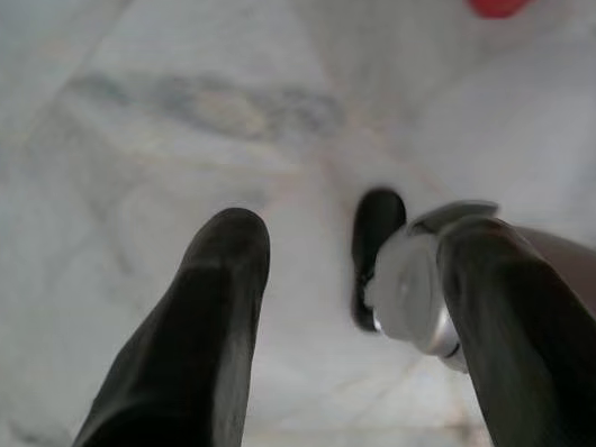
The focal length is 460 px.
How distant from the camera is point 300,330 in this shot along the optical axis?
64.5 cm

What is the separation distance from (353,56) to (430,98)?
0.380ft

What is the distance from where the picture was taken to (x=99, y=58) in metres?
0.631

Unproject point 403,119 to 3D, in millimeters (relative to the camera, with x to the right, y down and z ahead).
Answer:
(141, -140, 595)

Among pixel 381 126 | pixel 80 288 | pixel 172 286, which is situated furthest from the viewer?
pixel 80 288

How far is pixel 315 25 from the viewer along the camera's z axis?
0.591m

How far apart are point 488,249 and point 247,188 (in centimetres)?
55.8

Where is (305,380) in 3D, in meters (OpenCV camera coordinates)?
(0.011, 0.226, 0.652)

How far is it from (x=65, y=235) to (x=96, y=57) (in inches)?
10.11

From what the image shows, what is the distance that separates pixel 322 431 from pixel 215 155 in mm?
428

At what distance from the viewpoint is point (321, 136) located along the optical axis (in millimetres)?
610

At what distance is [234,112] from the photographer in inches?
24.32

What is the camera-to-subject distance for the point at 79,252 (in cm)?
67.0

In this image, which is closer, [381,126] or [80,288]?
[381,126]

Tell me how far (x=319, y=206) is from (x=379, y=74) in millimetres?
193

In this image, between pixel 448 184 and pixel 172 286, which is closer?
pixel 172 286

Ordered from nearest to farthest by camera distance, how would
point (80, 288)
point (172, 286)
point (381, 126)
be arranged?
point (172, 286), point (381, 126), point (80, 288)

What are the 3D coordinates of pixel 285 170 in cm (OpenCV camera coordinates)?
(-1.8, -7.4, 62.1)

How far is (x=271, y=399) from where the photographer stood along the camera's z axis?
2.169 feet

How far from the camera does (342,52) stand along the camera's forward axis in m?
0.592

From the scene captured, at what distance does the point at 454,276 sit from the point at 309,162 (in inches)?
20.91

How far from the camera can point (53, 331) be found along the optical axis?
0.690 m
